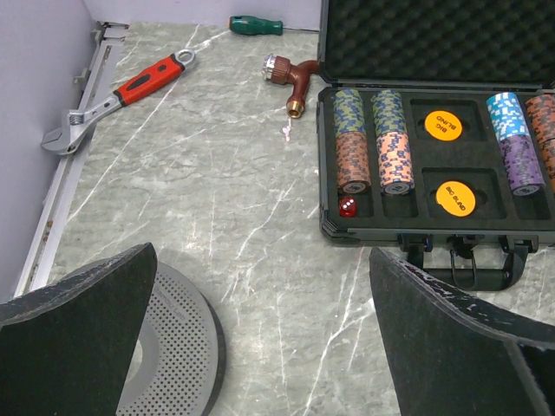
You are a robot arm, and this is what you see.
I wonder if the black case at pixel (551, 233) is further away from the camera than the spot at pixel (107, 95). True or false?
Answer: false
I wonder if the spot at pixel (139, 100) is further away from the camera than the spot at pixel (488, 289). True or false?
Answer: true
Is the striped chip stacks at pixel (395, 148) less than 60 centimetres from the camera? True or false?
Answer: true
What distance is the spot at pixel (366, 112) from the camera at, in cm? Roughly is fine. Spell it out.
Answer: forty-nine centimetres
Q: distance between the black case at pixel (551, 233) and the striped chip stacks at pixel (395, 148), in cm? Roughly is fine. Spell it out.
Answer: twenty centimetres
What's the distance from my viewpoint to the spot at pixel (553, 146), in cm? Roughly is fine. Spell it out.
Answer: forty-six centimetres
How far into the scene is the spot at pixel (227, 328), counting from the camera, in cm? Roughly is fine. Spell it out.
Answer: forty-three centimetres
